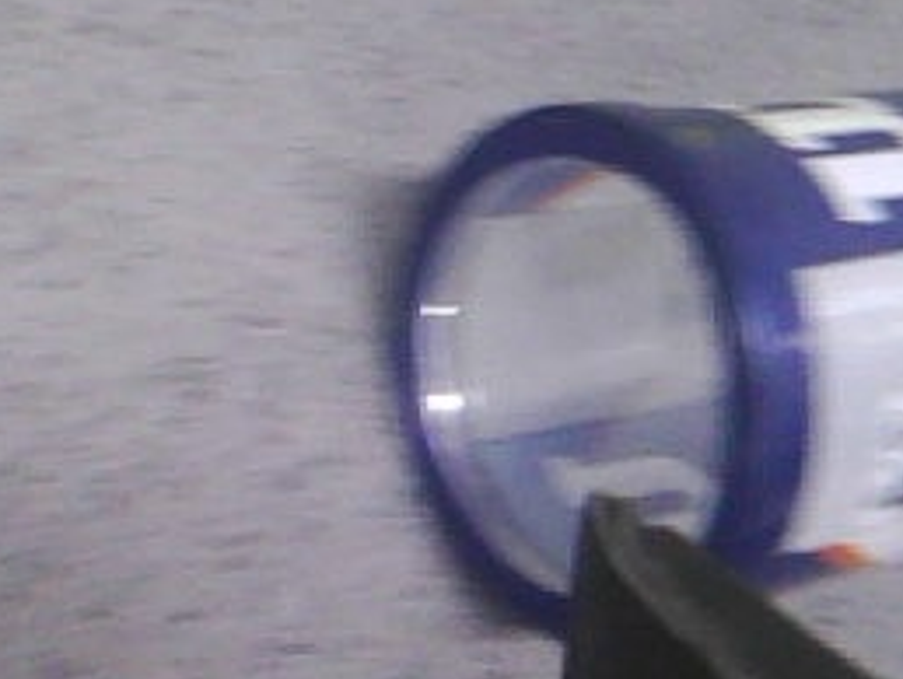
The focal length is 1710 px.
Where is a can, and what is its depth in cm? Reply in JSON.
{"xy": [845, 330], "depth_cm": 22.4}
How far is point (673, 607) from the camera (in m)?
0.102
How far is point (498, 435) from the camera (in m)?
0.283
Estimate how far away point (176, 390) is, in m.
0.265
